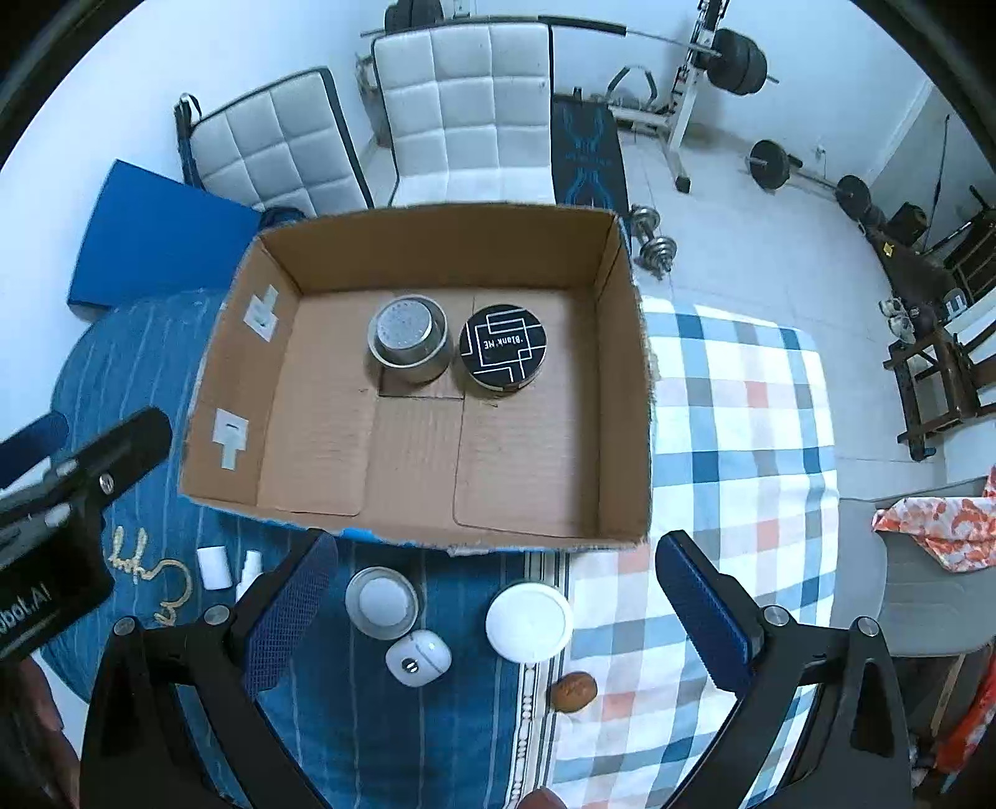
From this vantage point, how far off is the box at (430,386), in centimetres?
34.0 cm.
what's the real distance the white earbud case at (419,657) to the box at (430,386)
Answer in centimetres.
23.4 cm.
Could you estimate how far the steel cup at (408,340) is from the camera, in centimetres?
29.2 cm.
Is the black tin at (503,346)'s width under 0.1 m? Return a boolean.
True
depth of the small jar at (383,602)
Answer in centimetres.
27.5 cm.
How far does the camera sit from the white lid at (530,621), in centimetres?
25.6 cm.
